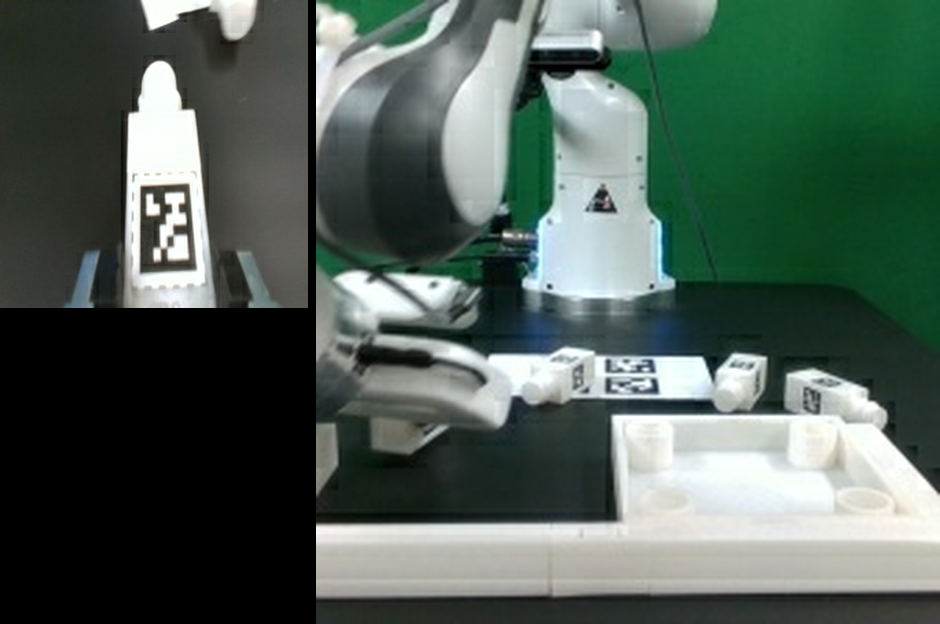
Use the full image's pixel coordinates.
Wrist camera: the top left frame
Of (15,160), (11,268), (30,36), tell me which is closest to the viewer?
(11,268)

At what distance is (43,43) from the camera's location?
17.3cm

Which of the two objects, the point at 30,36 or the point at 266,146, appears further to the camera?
the point at 30,36

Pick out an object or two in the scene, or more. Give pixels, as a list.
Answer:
- white oblong leg (168, 179)

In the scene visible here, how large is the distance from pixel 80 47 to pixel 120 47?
0.031 meters

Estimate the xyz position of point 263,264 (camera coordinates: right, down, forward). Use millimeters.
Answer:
(57, 34, 115)

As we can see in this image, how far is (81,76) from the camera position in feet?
0.528

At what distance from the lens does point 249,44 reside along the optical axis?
17.1 cm

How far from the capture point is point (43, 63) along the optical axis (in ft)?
0.543

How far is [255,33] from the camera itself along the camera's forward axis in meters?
0.176

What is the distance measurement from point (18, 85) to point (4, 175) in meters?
0.043

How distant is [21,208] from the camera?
4.97 inches

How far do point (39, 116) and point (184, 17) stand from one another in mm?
121

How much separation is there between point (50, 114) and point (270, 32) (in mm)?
171

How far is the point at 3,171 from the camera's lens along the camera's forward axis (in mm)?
134

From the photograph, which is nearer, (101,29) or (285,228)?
(285,228)

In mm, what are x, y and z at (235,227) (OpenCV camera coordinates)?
(45, 24, 122)

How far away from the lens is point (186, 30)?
0.582 feet
